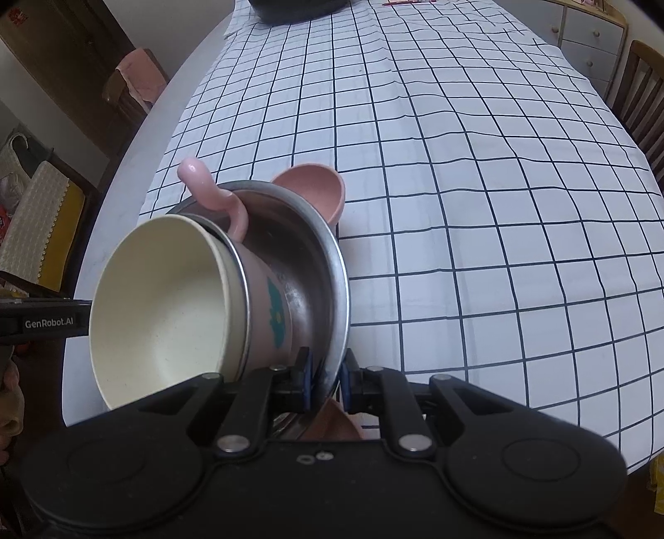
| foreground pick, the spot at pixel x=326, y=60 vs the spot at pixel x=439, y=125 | spot at pixel x=439, y=125 |
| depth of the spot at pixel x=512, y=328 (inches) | 7.9 |
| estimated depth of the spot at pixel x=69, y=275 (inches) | 53.3 |
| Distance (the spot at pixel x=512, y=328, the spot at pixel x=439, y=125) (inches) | 8.9 |
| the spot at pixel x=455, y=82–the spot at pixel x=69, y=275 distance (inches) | 78.4 |
